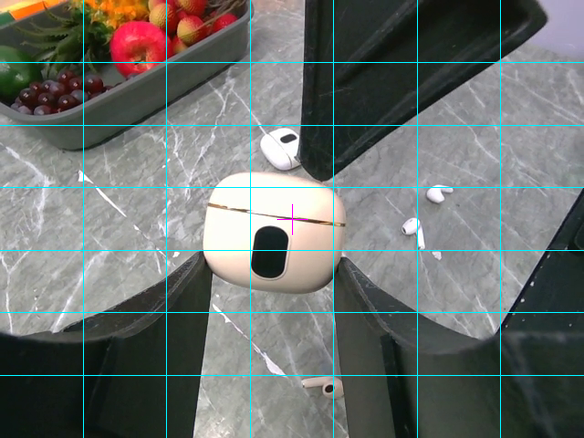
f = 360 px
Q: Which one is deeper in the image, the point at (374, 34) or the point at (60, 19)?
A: the point at (60, 19)
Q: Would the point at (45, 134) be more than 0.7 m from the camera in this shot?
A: nope
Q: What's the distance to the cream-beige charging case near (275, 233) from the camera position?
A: 0.126 m
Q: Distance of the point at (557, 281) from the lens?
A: 0.308 m
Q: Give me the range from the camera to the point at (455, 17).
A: 0.097 m
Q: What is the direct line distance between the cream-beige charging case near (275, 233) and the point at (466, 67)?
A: 0.077 m
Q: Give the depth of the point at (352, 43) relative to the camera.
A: 0.106 m
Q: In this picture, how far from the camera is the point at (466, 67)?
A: 0.098 m
